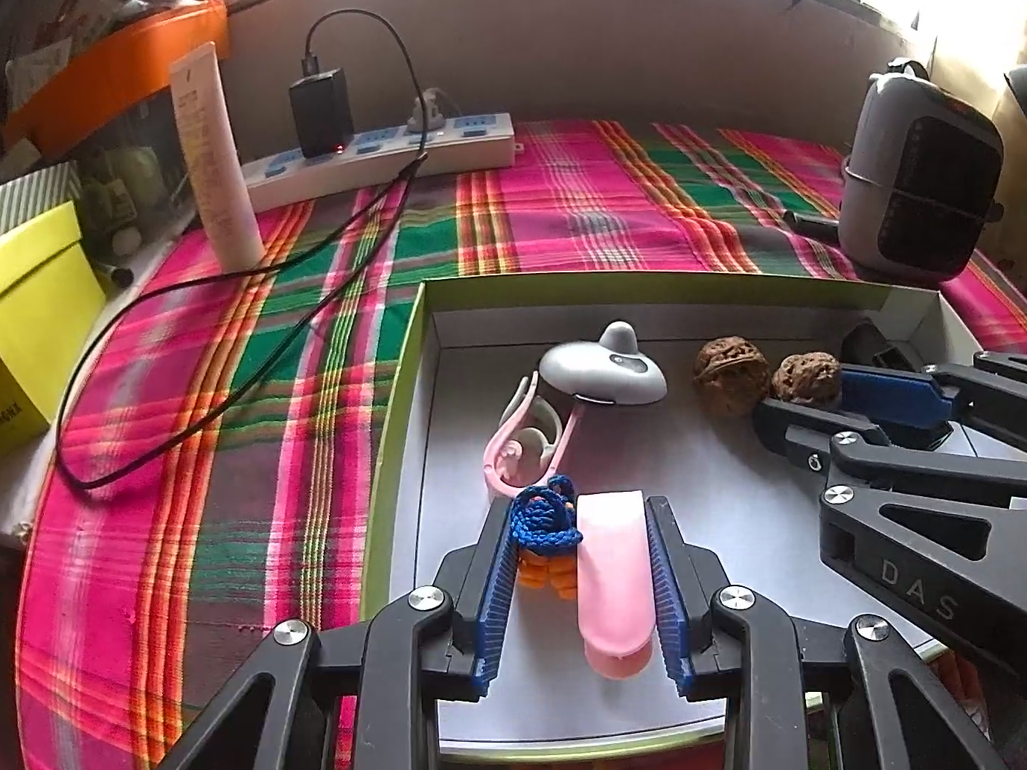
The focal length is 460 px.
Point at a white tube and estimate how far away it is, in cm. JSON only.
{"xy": [221, 229], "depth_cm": 19.6}
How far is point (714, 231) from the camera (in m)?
0.247
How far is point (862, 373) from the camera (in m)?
0.145
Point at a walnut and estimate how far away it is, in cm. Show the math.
Position in the image: (729, 367)
Edge pixels: (731, 336), (731, 415)
Span in pixels = 415 - 336 = 79 px
Physical span ≈ 2.8 cm
Distance from the camera = focal length * physical span / span in pixels = 460 * 2.8 / 79 = 16.3 cm
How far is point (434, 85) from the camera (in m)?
0.396
